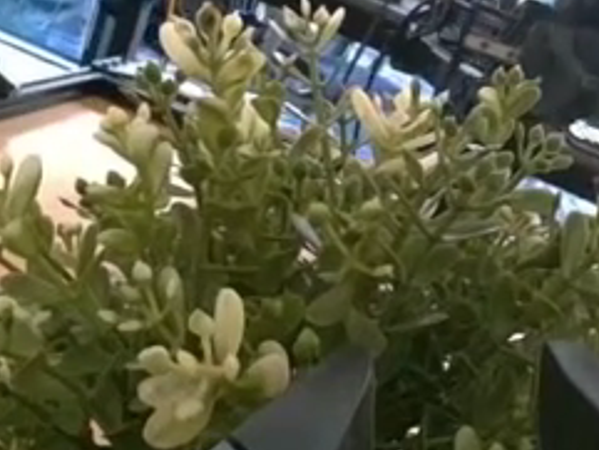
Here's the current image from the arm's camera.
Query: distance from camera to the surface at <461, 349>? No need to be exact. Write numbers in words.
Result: thirteen centimetres
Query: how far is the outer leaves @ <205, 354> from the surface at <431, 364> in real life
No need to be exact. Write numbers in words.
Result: four centimetres
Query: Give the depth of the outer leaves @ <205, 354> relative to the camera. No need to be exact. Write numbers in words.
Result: twelve centimetres
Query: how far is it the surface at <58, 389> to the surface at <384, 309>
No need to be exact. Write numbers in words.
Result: five centimetres
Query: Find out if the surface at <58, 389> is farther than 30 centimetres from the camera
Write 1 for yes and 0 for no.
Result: 0
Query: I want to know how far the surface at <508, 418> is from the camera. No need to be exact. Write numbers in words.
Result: twelve centimetres
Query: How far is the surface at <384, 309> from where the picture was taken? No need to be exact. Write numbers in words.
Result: thirteen centimetres
